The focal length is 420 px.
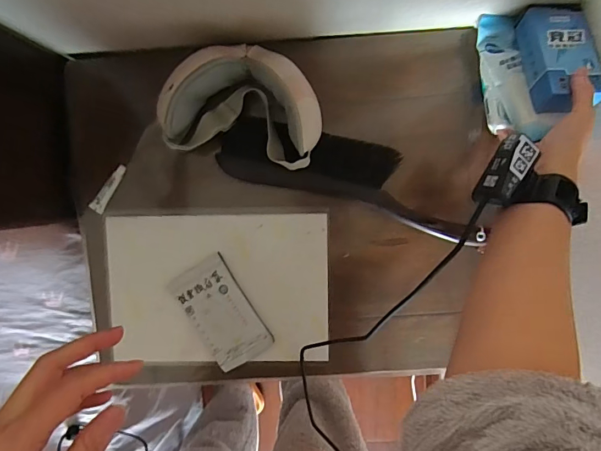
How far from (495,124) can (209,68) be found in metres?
0.343

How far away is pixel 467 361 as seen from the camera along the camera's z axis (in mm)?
334

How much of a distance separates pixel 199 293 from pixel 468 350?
35.4cm

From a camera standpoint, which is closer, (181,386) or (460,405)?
(460,405)

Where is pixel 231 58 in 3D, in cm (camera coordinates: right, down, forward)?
(-8.0, -19.4, 48.7)

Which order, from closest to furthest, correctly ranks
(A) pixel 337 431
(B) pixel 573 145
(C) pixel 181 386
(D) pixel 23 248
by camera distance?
(B) pixel 573 145 < (D) pixel 23 248 < (A) pixel 337 431 < (C) pixel 181 386

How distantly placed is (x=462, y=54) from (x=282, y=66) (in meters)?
0.235

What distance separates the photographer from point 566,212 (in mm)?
375

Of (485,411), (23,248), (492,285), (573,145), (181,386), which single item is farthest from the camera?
(181,386)

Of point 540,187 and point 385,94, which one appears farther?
point 385,94

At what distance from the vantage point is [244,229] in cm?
56.7

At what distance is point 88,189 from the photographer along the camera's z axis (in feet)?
1.907

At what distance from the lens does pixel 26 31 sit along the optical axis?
46.0 centimetres

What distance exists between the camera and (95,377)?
26.0 cm

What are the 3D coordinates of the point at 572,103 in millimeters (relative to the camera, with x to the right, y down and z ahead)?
(281, -126, 435)

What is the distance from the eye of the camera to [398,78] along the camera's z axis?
1.796 feet

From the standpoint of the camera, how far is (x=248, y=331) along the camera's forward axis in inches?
22.34

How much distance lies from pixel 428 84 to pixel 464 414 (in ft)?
1.375

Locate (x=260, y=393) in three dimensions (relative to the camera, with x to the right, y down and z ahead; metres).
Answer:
(-0.116, 0.492, 1.230)

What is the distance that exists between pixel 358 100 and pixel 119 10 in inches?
12.63

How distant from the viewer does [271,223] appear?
0.567 m

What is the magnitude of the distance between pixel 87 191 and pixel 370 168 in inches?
15.24

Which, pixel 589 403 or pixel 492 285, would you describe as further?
pixel 492 285
